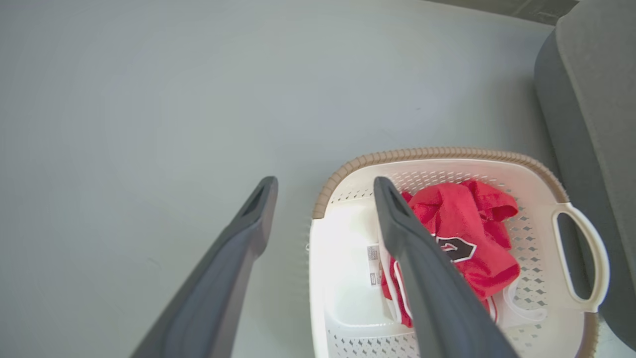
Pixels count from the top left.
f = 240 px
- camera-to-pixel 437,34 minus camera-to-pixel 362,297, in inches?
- ~5.7 inches
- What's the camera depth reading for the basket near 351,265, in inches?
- ~13.0 inches
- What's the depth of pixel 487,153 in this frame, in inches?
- ~9.9 inches
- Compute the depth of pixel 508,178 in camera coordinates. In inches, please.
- ~10.6 inches
